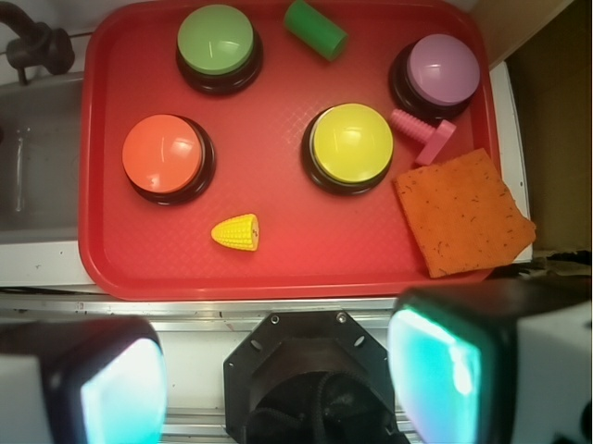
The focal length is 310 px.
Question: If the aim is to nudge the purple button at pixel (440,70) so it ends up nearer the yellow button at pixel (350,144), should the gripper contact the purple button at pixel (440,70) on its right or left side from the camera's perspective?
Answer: right

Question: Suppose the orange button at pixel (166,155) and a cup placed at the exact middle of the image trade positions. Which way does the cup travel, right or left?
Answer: left

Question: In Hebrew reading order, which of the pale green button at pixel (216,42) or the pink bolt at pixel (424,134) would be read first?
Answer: the pink bolt

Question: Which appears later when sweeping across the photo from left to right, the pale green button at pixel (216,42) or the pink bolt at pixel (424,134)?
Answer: the pink bolt

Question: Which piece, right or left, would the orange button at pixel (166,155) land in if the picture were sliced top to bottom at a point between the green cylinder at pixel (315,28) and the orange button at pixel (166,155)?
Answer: left

